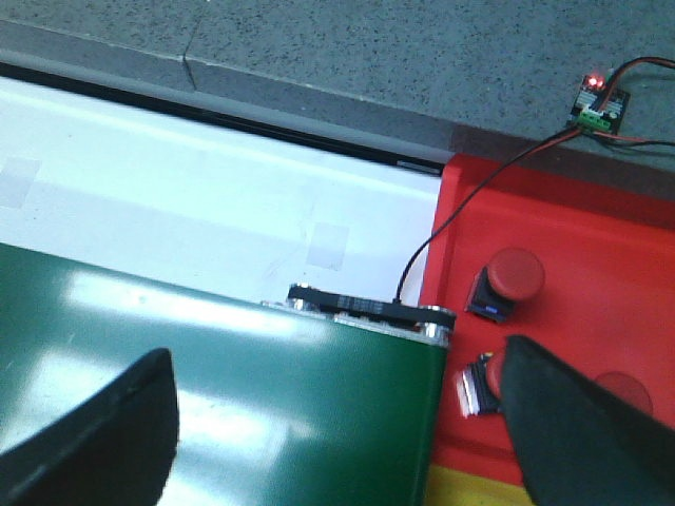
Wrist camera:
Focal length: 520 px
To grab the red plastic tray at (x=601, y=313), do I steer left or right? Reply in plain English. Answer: For the red plastic tray, it's right.
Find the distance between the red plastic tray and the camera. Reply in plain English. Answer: 420 millimeters.
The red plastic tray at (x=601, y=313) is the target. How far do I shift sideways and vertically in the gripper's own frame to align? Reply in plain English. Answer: Shift 210 millimeters to the right and 131 millimeters down.
